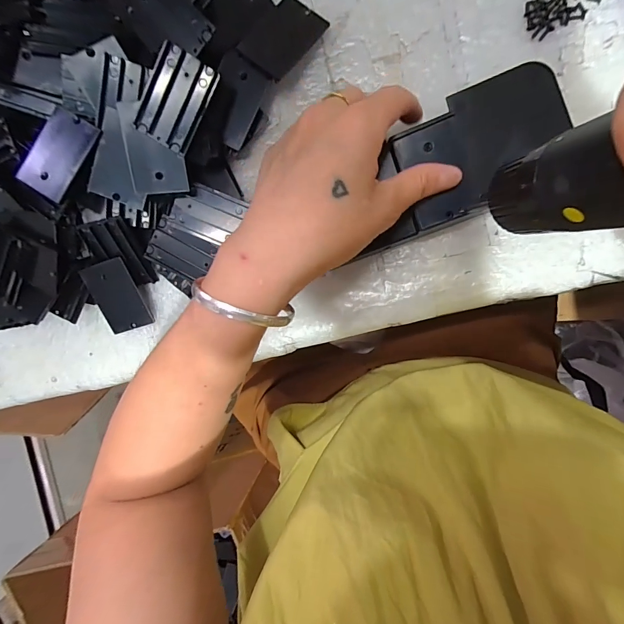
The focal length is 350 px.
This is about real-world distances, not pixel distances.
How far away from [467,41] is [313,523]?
0.31 m

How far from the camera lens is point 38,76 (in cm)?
23.0

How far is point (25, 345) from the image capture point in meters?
0.31

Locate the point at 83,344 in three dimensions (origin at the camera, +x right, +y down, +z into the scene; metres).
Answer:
(-0.189, 0.026, 0.291)

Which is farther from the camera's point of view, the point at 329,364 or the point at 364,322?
the point at 329,364

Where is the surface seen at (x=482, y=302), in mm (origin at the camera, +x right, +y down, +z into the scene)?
(120, -7, 247)

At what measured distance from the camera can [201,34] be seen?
21.5 cm

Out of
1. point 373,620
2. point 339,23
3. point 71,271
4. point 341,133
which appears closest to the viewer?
point 373,620

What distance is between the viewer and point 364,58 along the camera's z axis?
23.7cm

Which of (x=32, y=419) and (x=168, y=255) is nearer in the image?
(x=168, y=255)

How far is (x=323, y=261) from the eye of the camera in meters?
0.17

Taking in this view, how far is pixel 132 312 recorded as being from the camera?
0.28 metres

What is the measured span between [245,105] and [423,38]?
12.5 centimetres

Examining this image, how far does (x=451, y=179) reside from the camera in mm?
202

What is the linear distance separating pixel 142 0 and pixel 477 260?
0.27m

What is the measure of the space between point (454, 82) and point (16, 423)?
34.77 inches

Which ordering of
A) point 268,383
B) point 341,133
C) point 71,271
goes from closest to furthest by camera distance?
point 341,133 → point 71,271 → point 268,383

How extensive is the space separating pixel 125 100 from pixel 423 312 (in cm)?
24.2

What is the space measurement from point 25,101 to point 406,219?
0.26 meters

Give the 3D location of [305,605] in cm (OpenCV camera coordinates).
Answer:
(-0.3, 13.3, 15.9)

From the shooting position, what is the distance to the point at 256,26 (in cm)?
23.4

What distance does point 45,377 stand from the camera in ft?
1.00

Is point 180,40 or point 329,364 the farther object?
point 329,364
